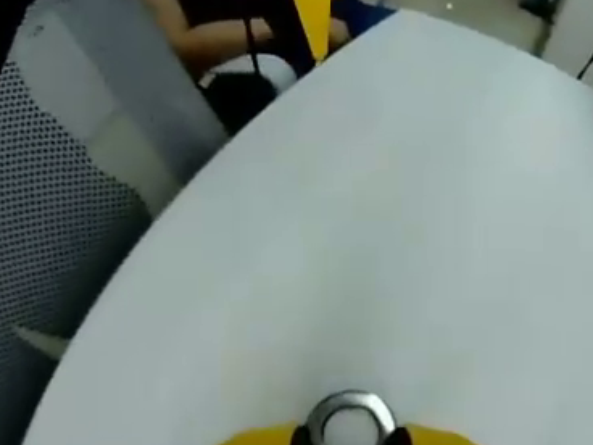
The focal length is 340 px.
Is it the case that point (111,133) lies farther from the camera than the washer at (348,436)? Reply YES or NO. YES
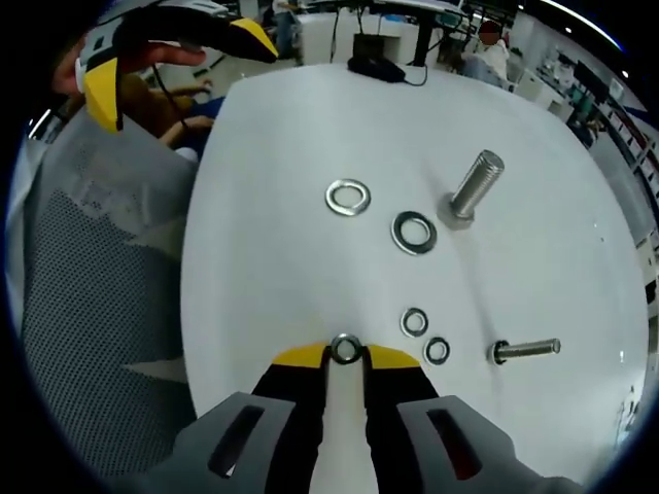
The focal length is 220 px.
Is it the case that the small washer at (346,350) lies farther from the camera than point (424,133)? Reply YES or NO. NO
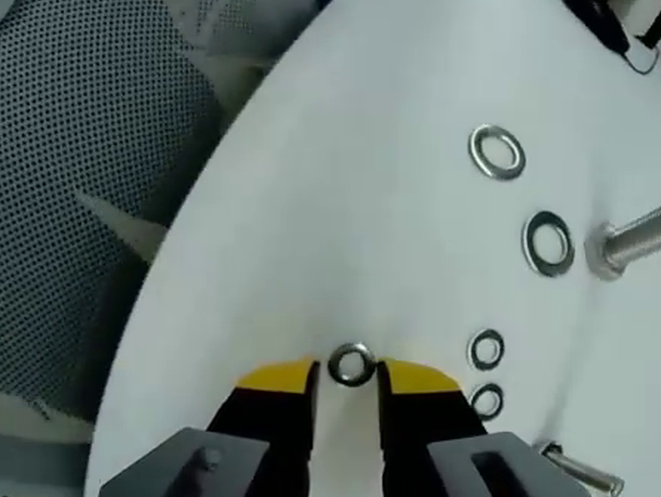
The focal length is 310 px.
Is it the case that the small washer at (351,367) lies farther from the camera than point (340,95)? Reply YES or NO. NO
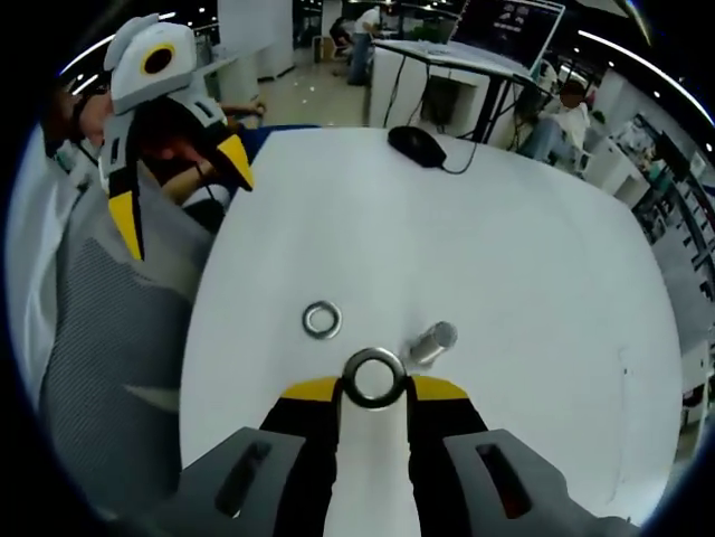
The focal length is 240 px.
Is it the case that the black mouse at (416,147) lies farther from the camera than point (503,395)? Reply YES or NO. YES
